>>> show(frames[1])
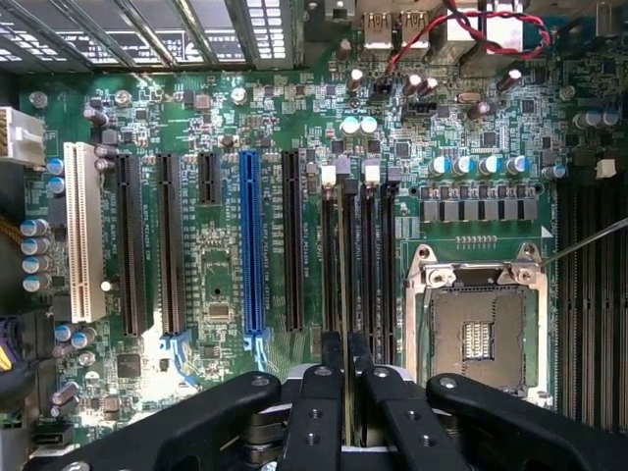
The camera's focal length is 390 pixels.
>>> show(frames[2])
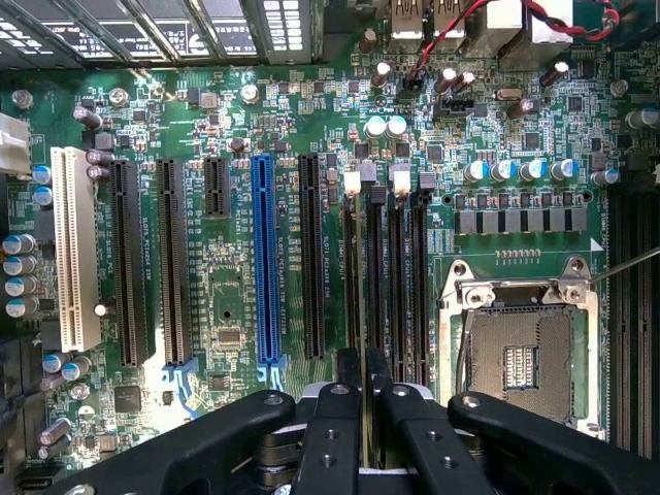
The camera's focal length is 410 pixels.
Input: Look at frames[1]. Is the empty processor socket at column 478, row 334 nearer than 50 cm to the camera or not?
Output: Yes.
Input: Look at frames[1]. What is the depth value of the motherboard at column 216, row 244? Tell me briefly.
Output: Depth: 20.0 cm.
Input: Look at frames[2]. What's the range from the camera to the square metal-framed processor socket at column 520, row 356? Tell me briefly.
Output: 19.0 cm or so.
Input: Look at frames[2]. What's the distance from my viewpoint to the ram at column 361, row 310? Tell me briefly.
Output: Estimated at 18.3 cm.
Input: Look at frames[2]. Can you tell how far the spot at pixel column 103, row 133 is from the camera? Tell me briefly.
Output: 18.0 cm from the camera.
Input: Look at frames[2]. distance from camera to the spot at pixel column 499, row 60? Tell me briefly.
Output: Roughly 18.3 cm from the viewpoint.
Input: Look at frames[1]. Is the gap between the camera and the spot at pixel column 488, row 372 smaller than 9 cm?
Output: No.
